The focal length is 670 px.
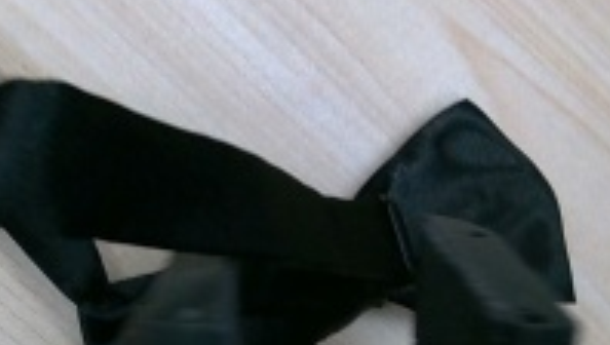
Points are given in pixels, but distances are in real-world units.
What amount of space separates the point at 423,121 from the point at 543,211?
0.106ft

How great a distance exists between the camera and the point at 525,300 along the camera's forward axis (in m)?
0.077

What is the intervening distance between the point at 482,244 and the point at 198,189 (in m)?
0.043

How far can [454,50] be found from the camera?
0.518ft

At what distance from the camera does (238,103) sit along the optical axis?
5.65 inches

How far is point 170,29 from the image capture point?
0.467 ft

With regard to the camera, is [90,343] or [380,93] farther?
[380,93]

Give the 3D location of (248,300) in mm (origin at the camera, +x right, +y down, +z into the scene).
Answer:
(-9, 20, 105)

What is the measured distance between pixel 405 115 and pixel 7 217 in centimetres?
10.5

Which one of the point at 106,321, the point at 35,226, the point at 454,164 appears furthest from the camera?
the point at 454,164

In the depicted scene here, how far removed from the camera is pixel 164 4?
0.143 meters

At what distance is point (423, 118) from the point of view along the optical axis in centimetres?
15.4

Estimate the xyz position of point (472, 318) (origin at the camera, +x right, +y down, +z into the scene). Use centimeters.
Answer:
(2.0, 1.7, 7.9)

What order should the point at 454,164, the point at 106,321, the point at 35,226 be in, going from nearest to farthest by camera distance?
the point at 35,226, the point at 106,321, the point at 454,164

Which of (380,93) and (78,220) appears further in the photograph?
(380,93)

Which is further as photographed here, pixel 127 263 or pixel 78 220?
pixel 127 263

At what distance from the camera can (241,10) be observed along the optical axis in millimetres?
147

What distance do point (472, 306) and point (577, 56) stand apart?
106 millimetres

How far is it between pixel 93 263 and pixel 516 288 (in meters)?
0.081

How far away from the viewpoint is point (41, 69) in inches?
5.30

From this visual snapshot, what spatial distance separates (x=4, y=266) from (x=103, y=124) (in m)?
0.071

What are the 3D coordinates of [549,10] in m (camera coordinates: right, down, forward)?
(0.058, -0.038, 0.165)

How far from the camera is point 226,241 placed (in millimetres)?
68
